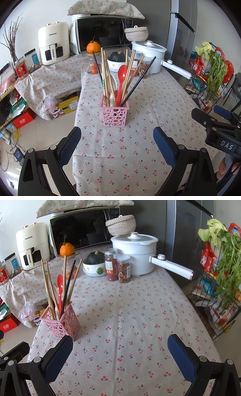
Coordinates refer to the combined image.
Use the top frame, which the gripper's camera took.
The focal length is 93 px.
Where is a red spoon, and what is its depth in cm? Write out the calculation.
Location: (121, 82)
Edge pixels: (116, 100), (123, 64)
Span in the image = √((123 - 116)² + (100 - 64)²) = 37 px
Real span ≈ 10.6 cm
Depth = focal length · real span / span in the image = 93 · 10.6 / 37 = 26.6 cm
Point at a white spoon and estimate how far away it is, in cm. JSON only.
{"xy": [114, 83], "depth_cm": 27.3}
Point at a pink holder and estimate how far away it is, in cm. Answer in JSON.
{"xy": [114, 115], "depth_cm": 26.4}
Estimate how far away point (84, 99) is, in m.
0.389
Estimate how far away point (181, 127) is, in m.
0.295
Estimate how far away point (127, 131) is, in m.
0.293
